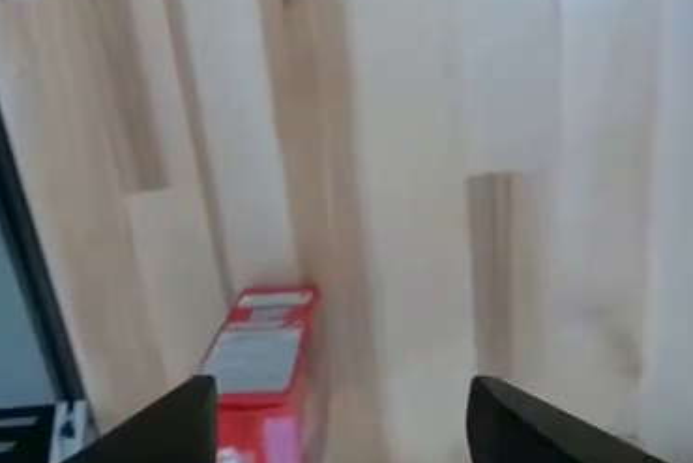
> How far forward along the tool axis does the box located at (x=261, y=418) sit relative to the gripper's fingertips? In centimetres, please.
Looks like 9.6 cm.
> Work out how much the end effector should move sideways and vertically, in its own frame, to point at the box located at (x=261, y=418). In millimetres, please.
The gripper should go 20 mm to the left and 62 mm down.
